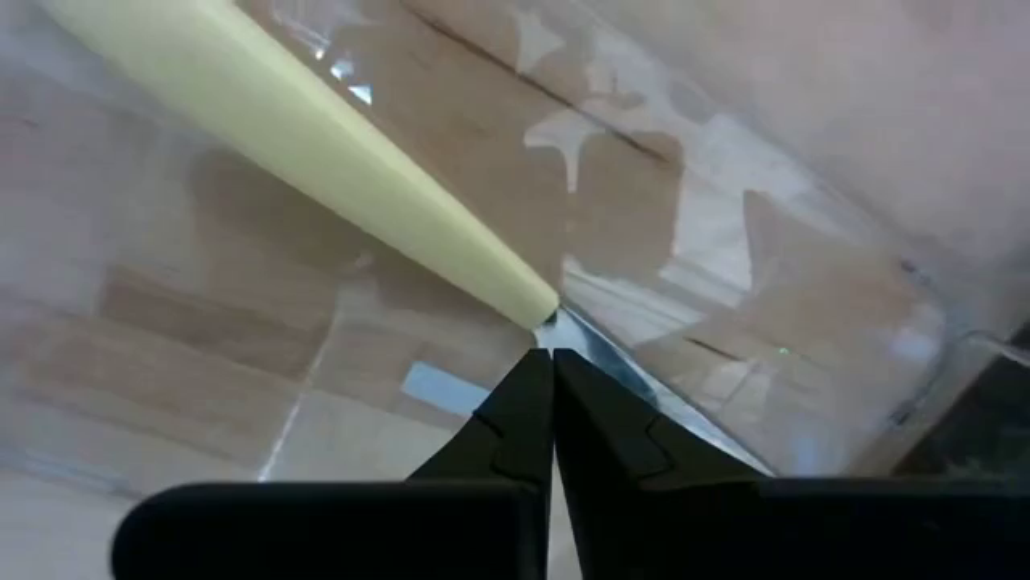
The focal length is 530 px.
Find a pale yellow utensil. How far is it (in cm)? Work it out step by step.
Position in the image: (306, 137)
Edges: (281, 179), (342, 98)
Apparent size = √((342 − 281)² + (179 − 98)²) = 101 px
Real size ≈ 1.9 cm
Depth = focal length × real size ÷ apparent size = 530 × 1.9 ÷ 101 = 10.0 cm
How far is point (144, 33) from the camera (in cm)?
8.6
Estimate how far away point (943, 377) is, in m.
0.153
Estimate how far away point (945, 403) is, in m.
0.157
